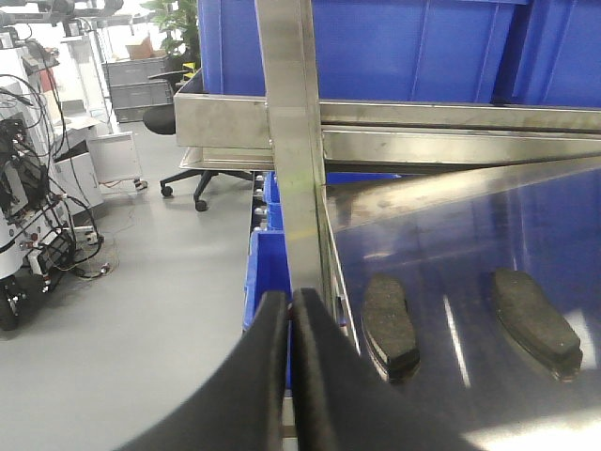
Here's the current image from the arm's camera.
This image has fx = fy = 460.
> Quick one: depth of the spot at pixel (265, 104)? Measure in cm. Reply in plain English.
The photo places the spot at pixel (265, 104) at a depth of 61.5 cm.
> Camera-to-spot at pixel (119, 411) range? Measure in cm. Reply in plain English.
The camera is separated from the spot at pixel (119, 411) by 133.2 cm.
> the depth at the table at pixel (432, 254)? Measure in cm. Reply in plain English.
From where the picture was taken, the table at pixel (432, 254) is about 43.8 cm away.
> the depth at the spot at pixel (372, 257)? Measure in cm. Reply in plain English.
From where the picture was taken, the spot at pixel (372, 257) is about 44.4 cm away.
